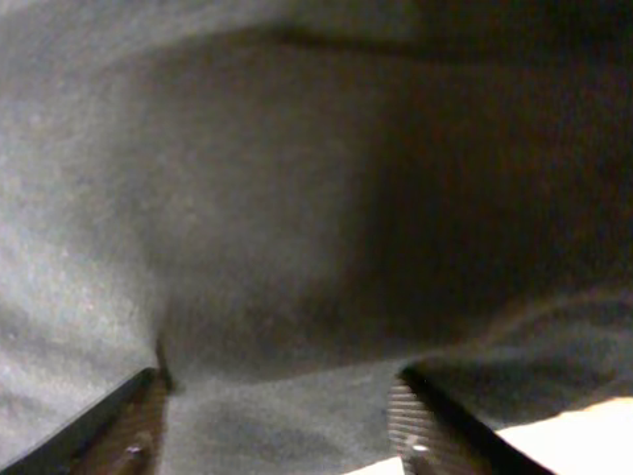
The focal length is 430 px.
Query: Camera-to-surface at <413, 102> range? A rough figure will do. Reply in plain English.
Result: Its depth is about 3 inches.
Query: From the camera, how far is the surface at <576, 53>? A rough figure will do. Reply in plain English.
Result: Roughly 3 inches.
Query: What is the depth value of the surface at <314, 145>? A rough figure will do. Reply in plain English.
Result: Maybe 3 inches.
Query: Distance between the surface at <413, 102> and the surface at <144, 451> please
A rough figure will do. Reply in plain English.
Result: 3 inches
